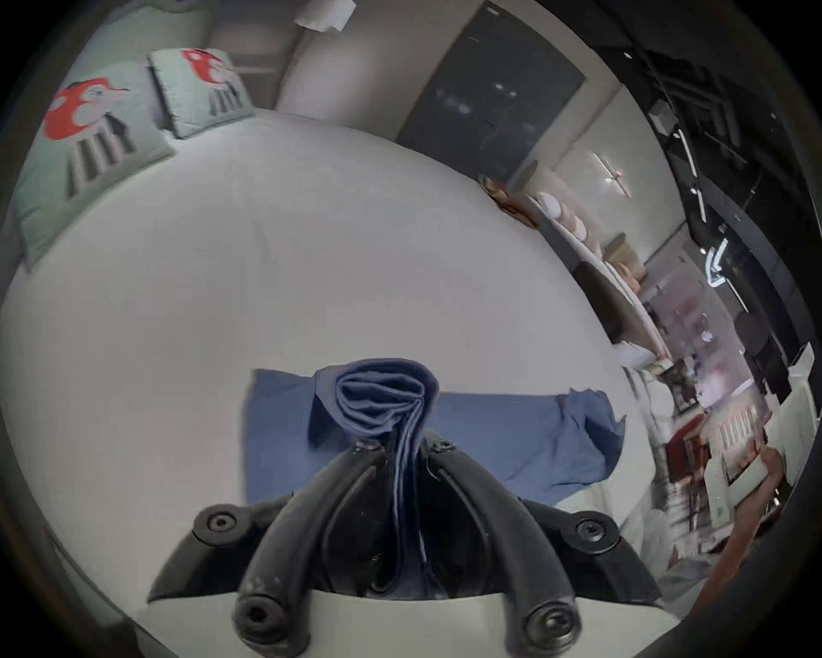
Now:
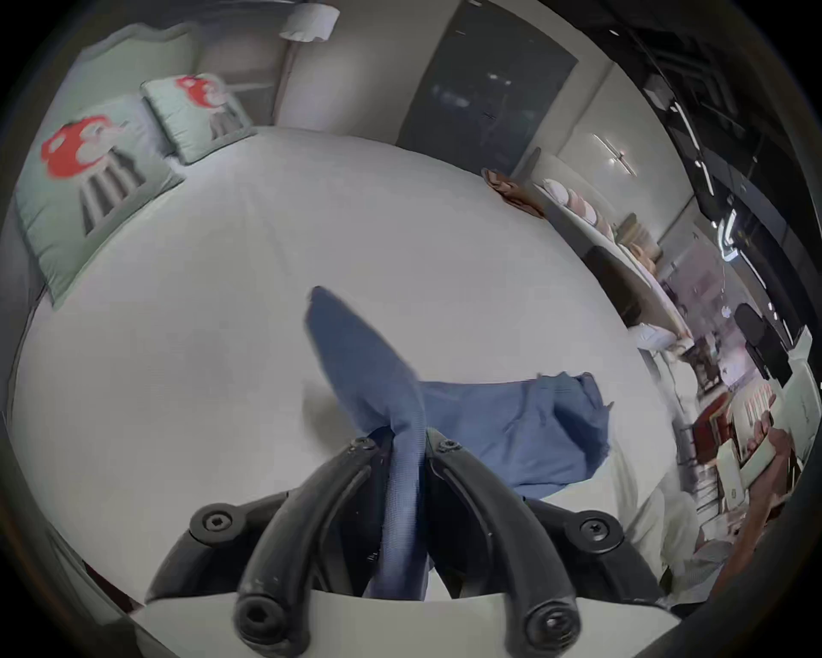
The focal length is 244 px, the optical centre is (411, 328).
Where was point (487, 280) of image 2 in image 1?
[483, 287]
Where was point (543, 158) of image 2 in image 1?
[539, 171]
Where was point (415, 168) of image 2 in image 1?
[413, 167]
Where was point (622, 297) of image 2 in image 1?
[607, 315]
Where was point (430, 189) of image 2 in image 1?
[428, 190]
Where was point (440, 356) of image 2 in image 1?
[434, 365]
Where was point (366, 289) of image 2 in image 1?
[358, 286]
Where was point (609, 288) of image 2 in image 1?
[594, 304]
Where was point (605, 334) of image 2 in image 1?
[593, 350]
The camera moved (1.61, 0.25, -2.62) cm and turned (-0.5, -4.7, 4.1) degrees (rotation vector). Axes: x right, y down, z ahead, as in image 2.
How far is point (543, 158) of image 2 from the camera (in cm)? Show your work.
In image 1: (539, 171)
Lens distortion: too large to triangulate
Depth by eye ≈ 210.5 cm
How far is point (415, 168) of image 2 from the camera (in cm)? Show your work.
In image 1: (413, 167)
Lens distortion: too large to triangulate
Depth by eye ≈ 79.0 cm
